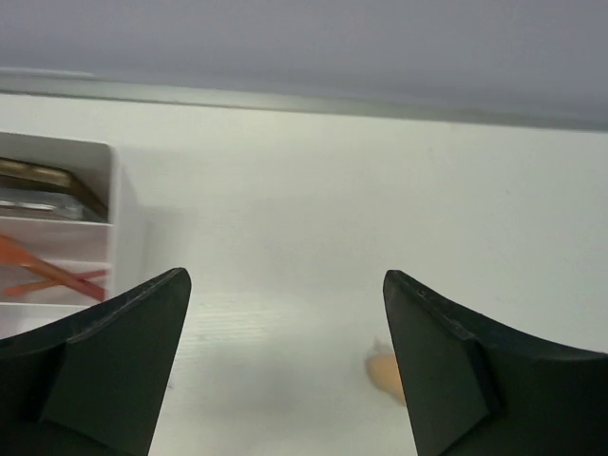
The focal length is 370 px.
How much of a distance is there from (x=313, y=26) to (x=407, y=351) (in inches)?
13.06

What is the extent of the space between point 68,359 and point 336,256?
31.1 centimetres

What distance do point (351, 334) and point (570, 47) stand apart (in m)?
0.382

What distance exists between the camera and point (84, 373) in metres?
0.079

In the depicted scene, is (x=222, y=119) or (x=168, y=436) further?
(x=222, y=119)

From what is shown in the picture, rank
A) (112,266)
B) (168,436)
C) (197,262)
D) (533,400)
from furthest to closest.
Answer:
1. (197,262)
2. (168,436)
3. (112,266)
4. (533,400)

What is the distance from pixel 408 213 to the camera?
401mm

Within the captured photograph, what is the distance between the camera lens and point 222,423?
0.311 meters

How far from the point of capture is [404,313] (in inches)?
4.87

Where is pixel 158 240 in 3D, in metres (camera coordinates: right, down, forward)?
(-0.134, 0.007, 0.349)

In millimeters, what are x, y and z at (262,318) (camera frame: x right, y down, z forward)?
(-35, 78, 343)

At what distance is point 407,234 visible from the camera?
1.289 ft

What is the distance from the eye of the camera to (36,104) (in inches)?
14.60

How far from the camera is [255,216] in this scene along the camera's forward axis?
1.219ft

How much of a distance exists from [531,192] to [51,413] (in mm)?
495

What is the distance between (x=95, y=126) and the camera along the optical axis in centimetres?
37.3

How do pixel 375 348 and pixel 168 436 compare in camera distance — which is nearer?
pixel 168 436

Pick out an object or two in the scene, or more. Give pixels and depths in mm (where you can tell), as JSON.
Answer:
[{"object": "box", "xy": [112, 224]}, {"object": "sponge", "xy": [383, 371], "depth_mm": 318}]
